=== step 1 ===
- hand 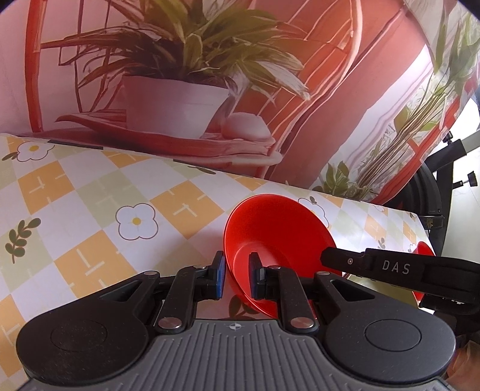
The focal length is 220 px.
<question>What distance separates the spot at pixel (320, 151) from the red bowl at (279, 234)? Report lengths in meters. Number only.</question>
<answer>0.280</answer>
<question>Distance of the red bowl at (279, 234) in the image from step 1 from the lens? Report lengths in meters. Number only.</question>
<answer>0.224</answer>
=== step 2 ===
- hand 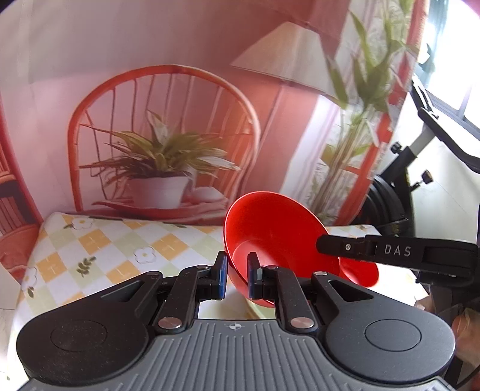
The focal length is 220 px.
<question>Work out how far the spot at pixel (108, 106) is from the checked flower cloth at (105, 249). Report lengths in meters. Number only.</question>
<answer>0.272</answer>
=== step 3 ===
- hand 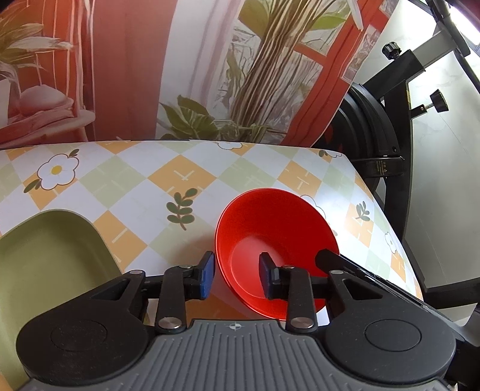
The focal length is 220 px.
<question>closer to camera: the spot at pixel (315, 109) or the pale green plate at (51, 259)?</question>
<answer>pale green plate at (51, 259)</answer>
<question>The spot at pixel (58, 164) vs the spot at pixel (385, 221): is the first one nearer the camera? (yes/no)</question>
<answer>Yes.</answer>
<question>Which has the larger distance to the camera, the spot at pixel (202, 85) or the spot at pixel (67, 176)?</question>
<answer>spot at pixel (202, 85)</answer>
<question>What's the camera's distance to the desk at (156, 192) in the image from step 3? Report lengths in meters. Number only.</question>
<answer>0.229</answer>
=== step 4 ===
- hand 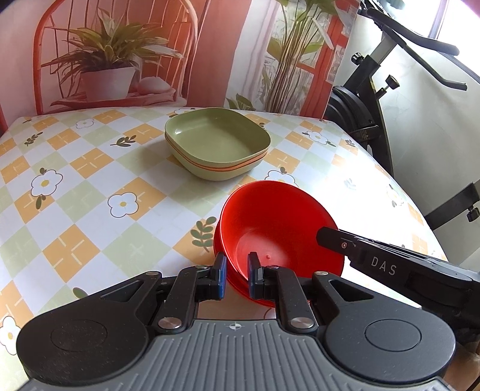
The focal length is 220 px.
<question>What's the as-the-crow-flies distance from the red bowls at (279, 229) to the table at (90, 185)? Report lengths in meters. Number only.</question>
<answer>0.254</answer>
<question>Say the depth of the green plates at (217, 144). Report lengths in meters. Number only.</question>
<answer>0.368</answer>
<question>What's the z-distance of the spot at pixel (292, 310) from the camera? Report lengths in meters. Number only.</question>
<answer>0.065</answer>
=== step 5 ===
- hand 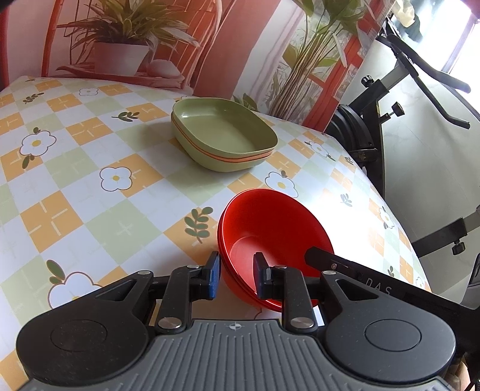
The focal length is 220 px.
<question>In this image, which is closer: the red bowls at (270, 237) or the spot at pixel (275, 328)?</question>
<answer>spot at pixel (275, 328)</answer>
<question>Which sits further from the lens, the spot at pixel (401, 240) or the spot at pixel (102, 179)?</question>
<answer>spot at pixel (401, 240)</answer>
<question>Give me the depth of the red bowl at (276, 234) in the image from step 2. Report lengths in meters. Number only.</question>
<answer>0.227</answer>
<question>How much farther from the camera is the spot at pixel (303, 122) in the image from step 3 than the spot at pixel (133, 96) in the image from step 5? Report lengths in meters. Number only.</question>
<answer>0.115</answer>
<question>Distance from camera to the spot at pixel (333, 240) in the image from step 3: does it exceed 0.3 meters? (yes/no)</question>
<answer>No.</answer>
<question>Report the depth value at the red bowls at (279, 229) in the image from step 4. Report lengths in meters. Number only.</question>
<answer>0.225</answer>
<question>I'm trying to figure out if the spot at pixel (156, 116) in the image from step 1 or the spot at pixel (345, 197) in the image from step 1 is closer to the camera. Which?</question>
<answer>spot at pixel (156, 116) in the image from step 1</answer>
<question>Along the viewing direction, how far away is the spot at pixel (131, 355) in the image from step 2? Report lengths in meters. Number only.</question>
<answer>0.043</answer>
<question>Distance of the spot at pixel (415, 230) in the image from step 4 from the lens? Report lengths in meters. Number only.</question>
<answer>0.368</answer>
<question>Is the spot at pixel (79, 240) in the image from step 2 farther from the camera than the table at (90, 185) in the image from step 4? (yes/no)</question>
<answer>Yes.</answer>
